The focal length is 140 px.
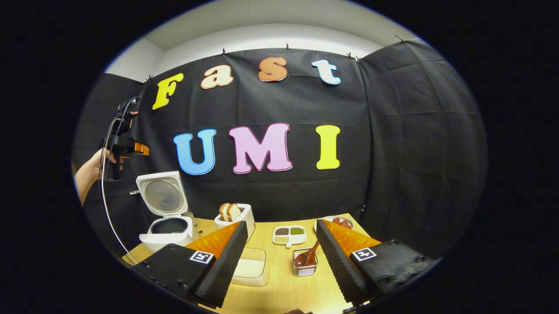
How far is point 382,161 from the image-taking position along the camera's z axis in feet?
2.689

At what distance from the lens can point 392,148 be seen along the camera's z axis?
2.430 feet

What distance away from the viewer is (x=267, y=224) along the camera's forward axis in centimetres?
72.4

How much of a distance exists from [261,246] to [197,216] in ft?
1.967

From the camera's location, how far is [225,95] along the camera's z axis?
767 mm

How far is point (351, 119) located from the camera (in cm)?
87.8

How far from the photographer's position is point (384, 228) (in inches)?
28.14

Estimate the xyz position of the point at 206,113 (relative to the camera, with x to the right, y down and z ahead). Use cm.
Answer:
(-47.5, -34.1, 76.1)

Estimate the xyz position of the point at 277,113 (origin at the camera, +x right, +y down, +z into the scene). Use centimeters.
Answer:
(-2.1, -32.9, 82.3)

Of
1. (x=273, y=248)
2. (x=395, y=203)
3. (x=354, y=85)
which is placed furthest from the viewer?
(x=354, y=85)

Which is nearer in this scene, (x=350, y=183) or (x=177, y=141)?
(x=177, y=141)

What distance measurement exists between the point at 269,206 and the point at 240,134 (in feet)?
1.770

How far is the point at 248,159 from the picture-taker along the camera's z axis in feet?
2.712

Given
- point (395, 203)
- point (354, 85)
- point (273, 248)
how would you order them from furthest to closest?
point (354, 85)
point (395, 203)
point (273, 248)

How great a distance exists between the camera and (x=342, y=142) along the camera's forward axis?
87.8 centimetres

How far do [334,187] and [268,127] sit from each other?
0.620 metres

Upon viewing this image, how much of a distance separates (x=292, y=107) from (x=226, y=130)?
43.8 cm

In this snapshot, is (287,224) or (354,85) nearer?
(287,224)

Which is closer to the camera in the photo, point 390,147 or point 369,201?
point 390,147

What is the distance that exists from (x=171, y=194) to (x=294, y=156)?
721 mm

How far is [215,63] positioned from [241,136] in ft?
2.290

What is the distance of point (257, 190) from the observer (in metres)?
0.844

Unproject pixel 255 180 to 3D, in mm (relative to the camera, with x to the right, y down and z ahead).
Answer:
(-156, 141, 838)
